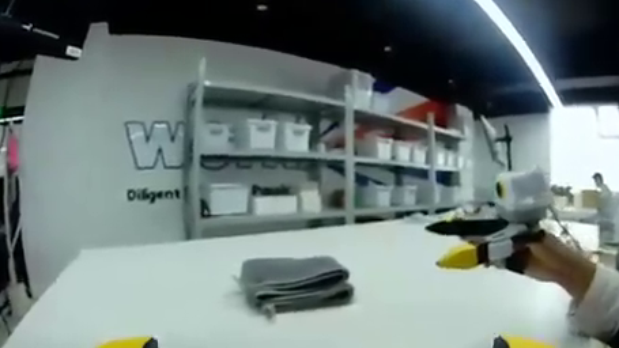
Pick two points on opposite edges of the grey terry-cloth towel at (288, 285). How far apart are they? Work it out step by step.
True span ≈ 18.2 cm
Edges: (241, 286), (349, 284)
Span in the image = √((349 − 241)² + (286 − 284)²) = 108 px
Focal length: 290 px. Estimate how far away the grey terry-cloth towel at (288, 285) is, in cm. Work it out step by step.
Depth = focal length × true span ÷ span in the image = 290 × 18.2 ÷ 108 = 48.9 cm
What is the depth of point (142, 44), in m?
2.081
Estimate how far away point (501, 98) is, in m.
4.374
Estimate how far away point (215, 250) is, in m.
0.901
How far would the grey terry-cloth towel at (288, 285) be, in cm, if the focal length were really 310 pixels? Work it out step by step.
Depth = focal length × true span ÷ span in the image = 310 × 18.2 ÷ 108 = 52.2 cm
